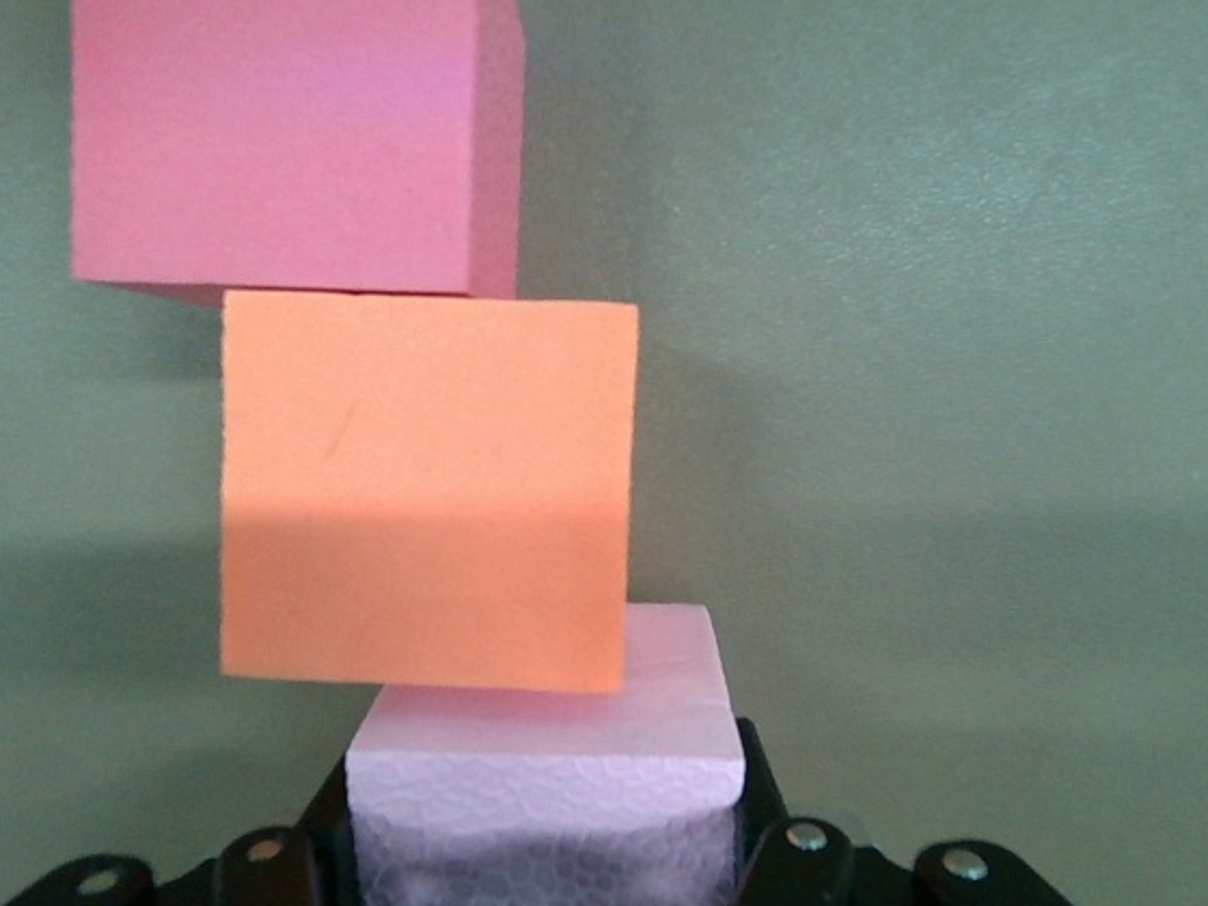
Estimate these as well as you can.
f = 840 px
Straight-line distance, the deeper pink block at 287,108 to the light pink block at 546,803? A rough figure will do.
4 inches.
How far into the scene is the light pink block at 546,803, counting from the camera? A rough figure will do.
5 inches.
Could you tell me whether the orange block at 428,484 would fit into a gap 1 inch wide?
No.
